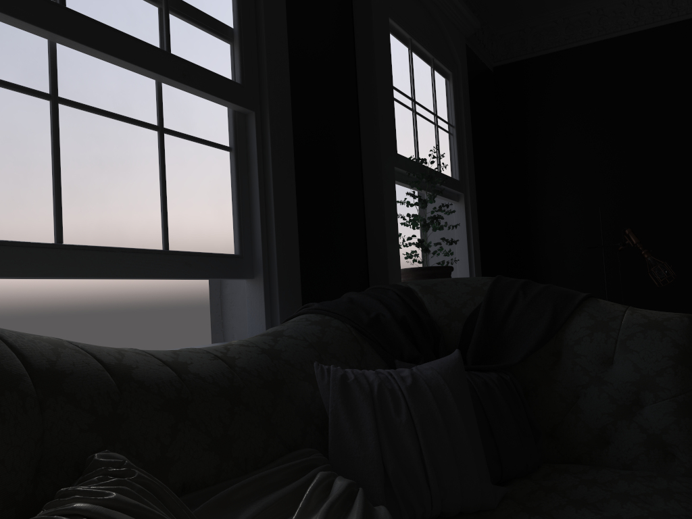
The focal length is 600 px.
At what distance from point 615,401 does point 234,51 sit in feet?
6.67

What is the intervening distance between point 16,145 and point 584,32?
19.1 ft

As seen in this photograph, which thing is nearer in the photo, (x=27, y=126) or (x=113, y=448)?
(x=113, y=448)

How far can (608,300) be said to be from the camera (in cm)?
593

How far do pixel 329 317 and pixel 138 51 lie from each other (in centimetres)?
112

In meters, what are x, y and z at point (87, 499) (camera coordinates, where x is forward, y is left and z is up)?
(0.84, 0.36, -0.32)

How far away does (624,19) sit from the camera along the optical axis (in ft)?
19.2

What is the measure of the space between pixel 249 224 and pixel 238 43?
2.50 feet

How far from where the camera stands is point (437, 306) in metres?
2.33

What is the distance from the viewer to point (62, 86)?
1.87 meters

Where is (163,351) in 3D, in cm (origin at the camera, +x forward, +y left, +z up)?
(153, 47, -20)

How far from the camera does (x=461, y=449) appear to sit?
1662mm

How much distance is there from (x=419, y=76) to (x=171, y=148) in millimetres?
2636

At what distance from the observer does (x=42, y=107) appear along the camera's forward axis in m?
1.80

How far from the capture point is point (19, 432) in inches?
36.8

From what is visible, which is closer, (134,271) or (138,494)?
(138,494)

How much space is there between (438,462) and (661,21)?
5.72 m

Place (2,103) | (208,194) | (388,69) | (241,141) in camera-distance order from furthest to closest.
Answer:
(388,69) → (241,141) → (208,194) → (2,103)

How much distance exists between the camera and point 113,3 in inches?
78.5

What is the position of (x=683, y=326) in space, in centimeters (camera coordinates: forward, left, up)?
(212, -120, -20)

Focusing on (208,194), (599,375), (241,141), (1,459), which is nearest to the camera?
(1,459)

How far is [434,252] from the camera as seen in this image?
4.00 m

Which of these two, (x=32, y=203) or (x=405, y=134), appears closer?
(x=32, y=203)
